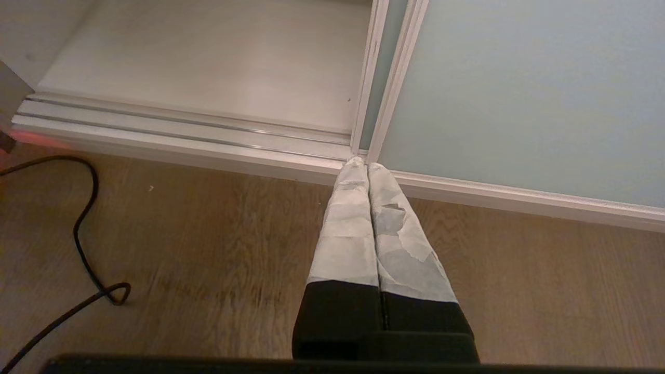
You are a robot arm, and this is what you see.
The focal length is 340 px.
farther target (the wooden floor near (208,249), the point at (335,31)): the point at (335,31)
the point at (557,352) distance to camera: 0.679 meters
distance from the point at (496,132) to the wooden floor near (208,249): 0.607 meters
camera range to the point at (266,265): 0.704 meters
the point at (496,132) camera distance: 0.556 meters
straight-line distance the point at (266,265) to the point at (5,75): 0.693 meters
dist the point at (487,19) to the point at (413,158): 0.316 meters
